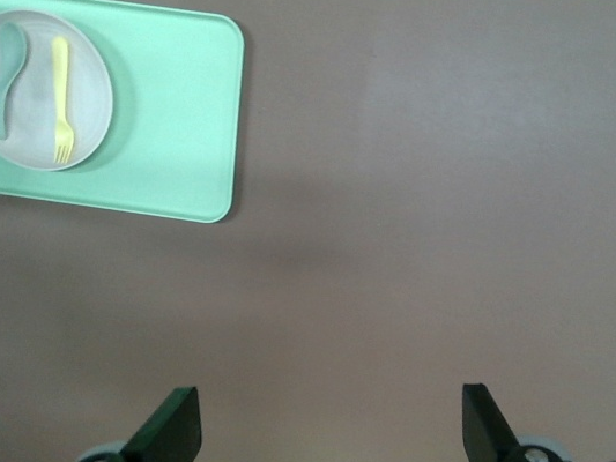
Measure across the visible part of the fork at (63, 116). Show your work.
Actual span ≈ 16.1 cm
Opposite edges: (62, 36), (65, 163)
Span in the image = √((65 - 62)² + (163 - 36)²) = 127 px
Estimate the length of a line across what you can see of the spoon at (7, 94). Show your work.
Actual span ≈ 14.7 cm
Opposite edges: (2, 139), (15, 24)
Span in the image = √((15 - 2)² + (139 - 24)²) = 116 px
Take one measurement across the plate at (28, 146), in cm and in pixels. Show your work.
Actual span ≈ 19.5 cm
Opposite edges: (50, 15), (50, 170)
Span in the image = 170 - 15 = 155 px
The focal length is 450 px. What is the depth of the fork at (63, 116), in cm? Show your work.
Distance = focal length × actual span / span in the image = 450 × 16.1 / 127 = 57.0 cm
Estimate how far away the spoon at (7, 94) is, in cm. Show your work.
Distance = focal length × actual span / span in the image = 450 × 14.7 / 116 = 57.0 cm
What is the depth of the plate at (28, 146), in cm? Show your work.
Distance = focal length × actual span / span in the image = 450 × 19.5 / 155 = 56.6 cm
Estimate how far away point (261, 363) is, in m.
0.65
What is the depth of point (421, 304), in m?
0.62
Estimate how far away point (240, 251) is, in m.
0.62
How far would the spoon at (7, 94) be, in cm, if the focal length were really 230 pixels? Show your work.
Distance = focal length × actual span / span in the image = 230 × 14.7 / 116 = 29.1 cm
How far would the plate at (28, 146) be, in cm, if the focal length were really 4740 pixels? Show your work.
Distance = focal length × actual span / span in the image = 4740 × 19.5 / 155 = 596.3 cm
